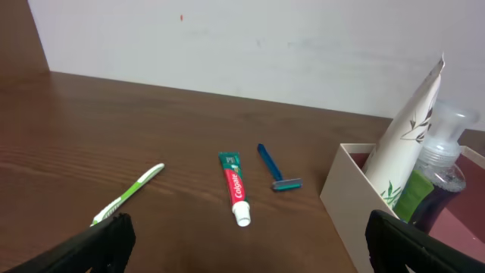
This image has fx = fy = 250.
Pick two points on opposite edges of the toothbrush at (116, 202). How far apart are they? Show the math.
True size ≈ 11.7 cm
Endpoints: (90, 226), (162, 163)
Size in the image = sqrt((162 - 90)^2 + (226 - 163)^2) = 96 px
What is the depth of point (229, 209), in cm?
31.4
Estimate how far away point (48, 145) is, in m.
0.384
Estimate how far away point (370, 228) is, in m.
0.093
